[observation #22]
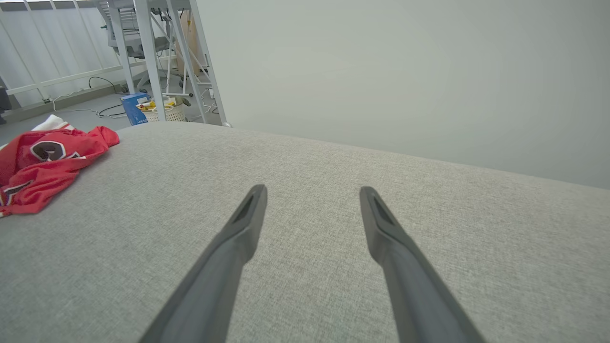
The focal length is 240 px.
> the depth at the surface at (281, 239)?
19.0 cm.
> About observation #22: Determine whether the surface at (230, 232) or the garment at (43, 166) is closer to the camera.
The surface at (230, 232).
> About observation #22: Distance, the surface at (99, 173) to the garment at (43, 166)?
5.7 cm.
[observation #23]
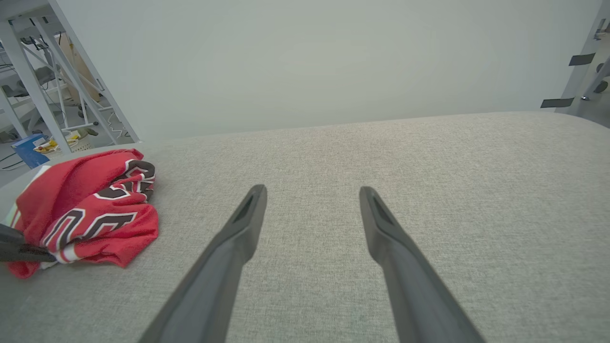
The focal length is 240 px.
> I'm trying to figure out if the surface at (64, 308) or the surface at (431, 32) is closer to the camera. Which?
The surface at (64, 308).
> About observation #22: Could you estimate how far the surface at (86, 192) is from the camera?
27.1 cm.
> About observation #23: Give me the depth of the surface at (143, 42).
57.3 cm.
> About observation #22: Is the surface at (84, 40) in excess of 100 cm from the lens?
Yes.
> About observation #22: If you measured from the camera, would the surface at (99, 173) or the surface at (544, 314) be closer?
The surface at (544, 314).
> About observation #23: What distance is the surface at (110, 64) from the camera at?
62.6 cm.
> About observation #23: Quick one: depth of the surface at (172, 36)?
55.2 cm.
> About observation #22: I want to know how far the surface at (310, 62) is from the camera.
53.9 cm.
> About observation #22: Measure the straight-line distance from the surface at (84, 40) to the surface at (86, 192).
315.2 cm.
